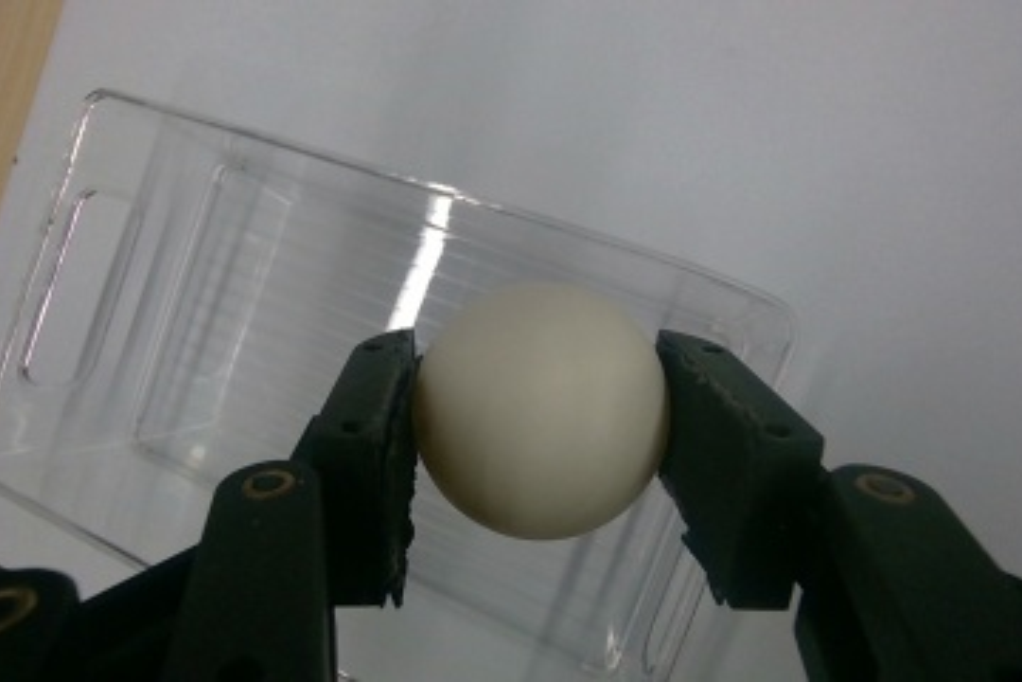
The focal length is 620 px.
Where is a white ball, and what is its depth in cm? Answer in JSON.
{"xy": [537, 407], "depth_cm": 7.7}
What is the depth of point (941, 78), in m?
0.234
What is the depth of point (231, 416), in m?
0.301
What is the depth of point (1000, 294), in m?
0.229
